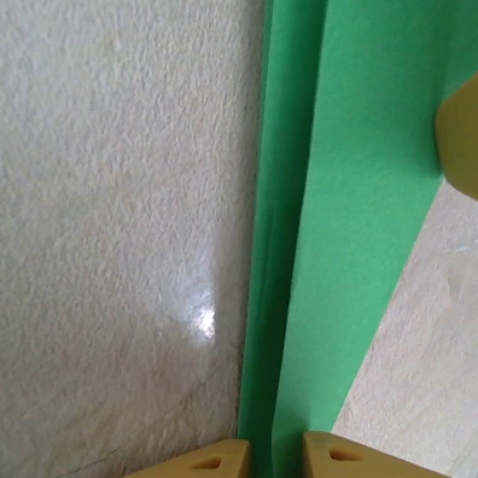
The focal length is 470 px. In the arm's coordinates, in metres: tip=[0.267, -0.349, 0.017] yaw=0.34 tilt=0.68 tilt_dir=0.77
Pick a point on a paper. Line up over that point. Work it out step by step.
Paper: at (356, 176)
Spot straight below the gripper: (270, 453)
Gap right in the picture ≈ 0.016 m
Gap up in the picture ≈ 0.054 m
Picture right, in the arm's axes = (cos(yaw), sin(yaw)) = (cos(0.34), sin(0.34)) = (0.943, 0.333)
Picture up, in the arm's axes = (-sin(yaw), cos(yaw)) = (-0.333, 0.943)
Move = gap right × picture right + gap up × picture up = 0.016 × (0.943, 0.333) + 0.054 × (-0.333, 0.943) = (-0.003, 0.056) m
Target = tip + move = (0.267, -0.349) + (-0.003, 0.056) = (0.264, -0.293) m
Distance to move = √((-0.003)² + 0.056²) = 0.056 m
Already lined up (within 0.02 m)? 0.056 ≥ 0.02, so no
